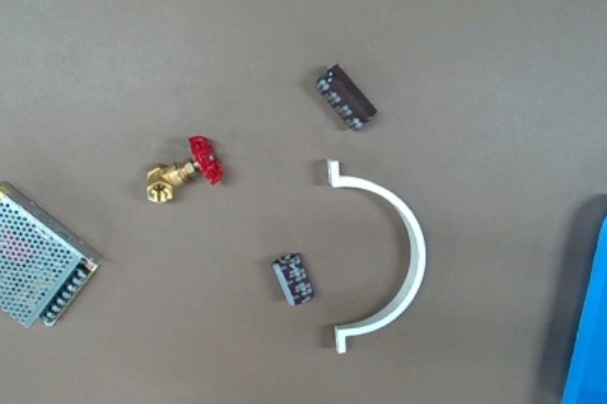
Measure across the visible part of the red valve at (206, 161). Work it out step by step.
Real size ≈ 4.7 cm
Endpoints: (195, 137), (217, 182)
Size in pixels = sqrt((217 - 195)^2 + (182 - 137)^2) = 50 px
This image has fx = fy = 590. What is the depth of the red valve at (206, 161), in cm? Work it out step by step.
Depth = focal length * real size / size in pixels = 590 * 4.7 / 50 = 55.5 cm
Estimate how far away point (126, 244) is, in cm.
61.3
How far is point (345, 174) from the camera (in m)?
0.595
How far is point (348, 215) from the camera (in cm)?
60.2
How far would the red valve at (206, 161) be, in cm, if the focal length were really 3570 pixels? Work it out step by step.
Depth = focal length * real size / size in pixels = 3570 * 4.7 / 50 = 335.6 cm
